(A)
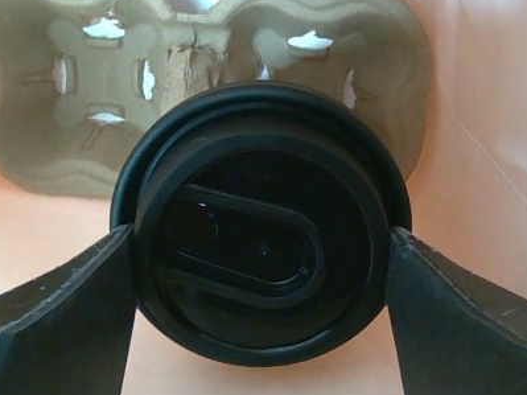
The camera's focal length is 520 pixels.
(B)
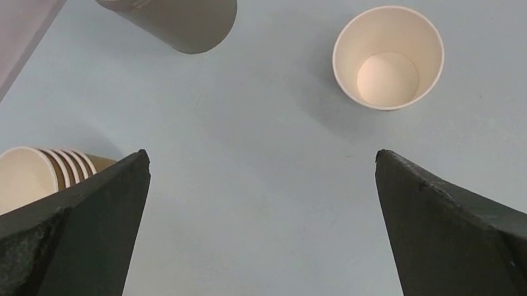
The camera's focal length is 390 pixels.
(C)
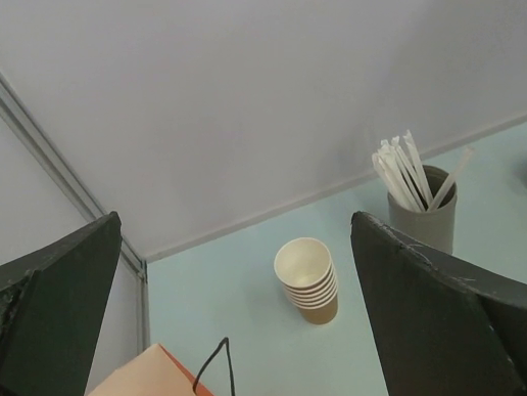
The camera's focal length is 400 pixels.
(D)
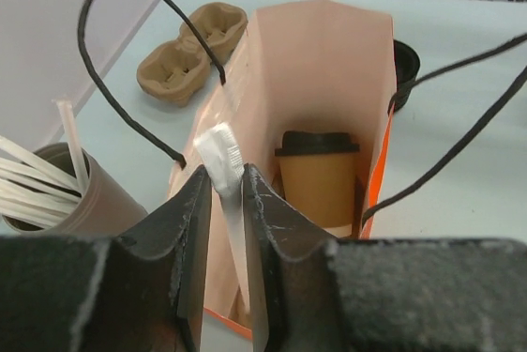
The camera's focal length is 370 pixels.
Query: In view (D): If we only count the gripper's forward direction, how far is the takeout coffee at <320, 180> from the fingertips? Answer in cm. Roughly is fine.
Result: Around 11 cm.
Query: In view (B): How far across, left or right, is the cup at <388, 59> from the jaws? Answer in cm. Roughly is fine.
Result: Right by 13 cm.
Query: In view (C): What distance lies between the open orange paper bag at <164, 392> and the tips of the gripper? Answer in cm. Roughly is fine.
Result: Around 42 cm.
